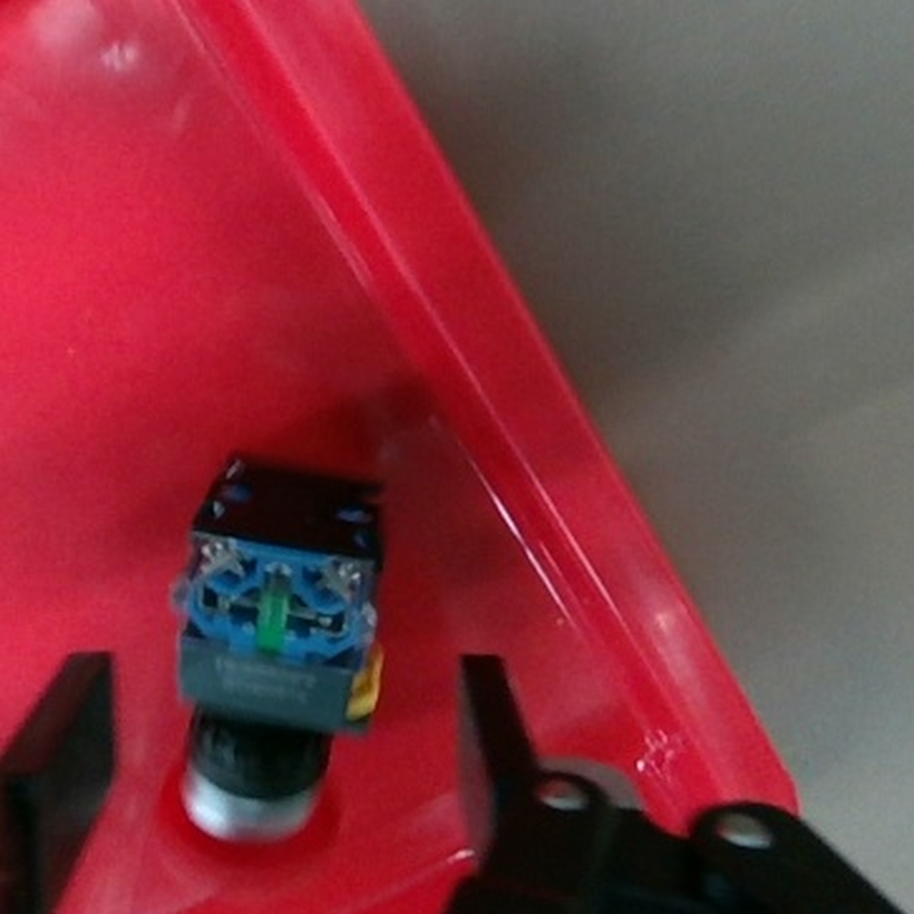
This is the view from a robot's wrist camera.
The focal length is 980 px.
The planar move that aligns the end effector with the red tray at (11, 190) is 5.2 cm to the left and 8.7 cm up.
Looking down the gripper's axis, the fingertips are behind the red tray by 2.5 cm.
